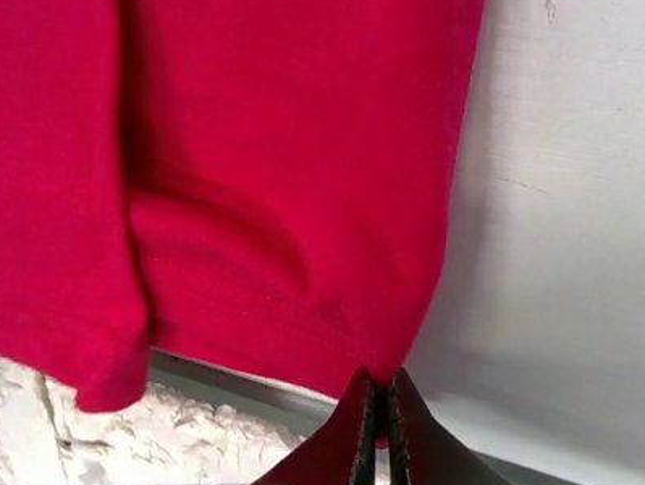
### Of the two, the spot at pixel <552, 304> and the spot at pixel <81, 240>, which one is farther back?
The spot at pixel <81, 240>.

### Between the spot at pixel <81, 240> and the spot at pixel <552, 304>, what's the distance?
Around 4.4 inches.

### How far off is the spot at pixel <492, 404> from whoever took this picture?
Around 5.8 inches.

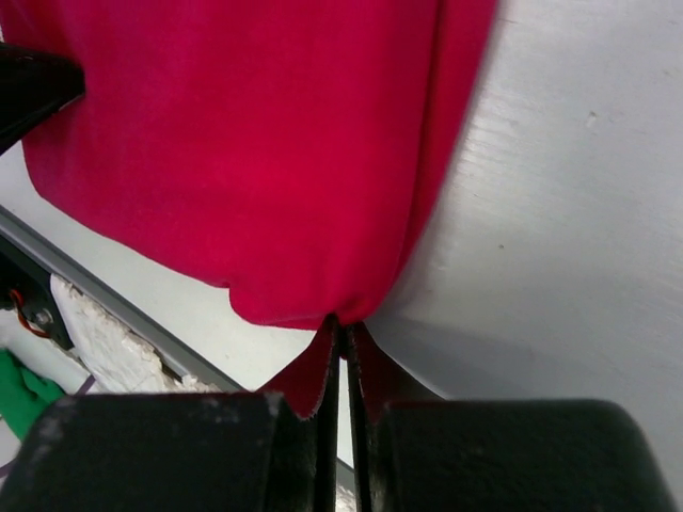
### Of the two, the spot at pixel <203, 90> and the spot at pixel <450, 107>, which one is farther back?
The spot at pixel <203, 90>.

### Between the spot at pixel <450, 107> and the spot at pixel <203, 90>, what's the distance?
Around 3.2 inches.

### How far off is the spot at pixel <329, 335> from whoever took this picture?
Around 4.7 inches.

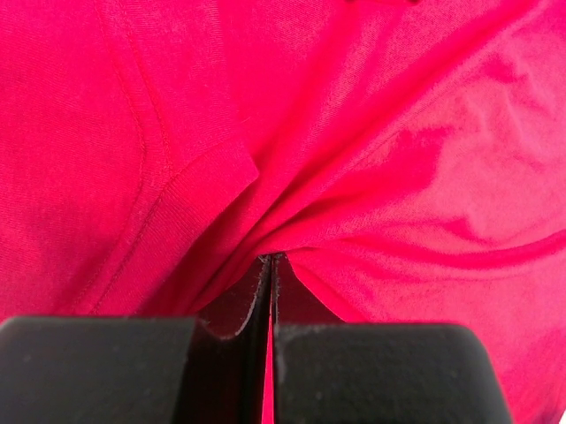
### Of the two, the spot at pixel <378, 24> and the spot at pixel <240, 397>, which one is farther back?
The spot at pixel <378, 24>.

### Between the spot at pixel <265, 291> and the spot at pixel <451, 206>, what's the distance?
Around 5.2 inches.

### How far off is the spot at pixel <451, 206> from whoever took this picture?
Around 7.5 inches.

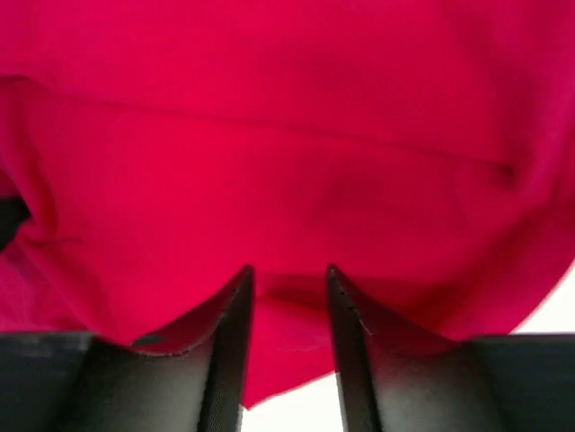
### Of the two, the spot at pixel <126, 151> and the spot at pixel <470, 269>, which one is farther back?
The spot at pixel <126, 151>.

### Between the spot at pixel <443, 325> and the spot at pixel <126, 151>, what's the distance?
Around 8.2 inches.

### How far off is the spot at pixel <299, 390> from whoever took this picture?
Around 9.9 inches.

